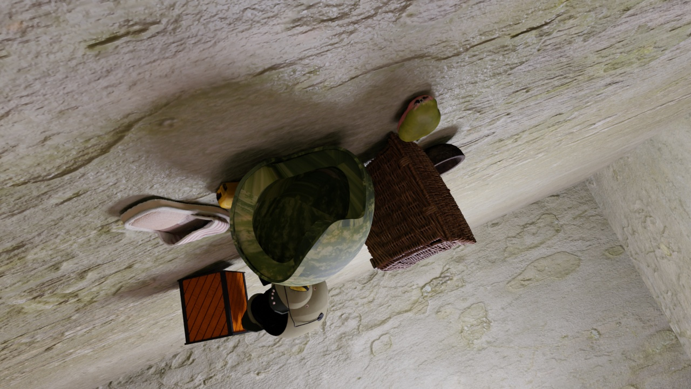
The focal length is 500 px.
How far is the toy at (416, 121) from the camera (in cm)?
89.4
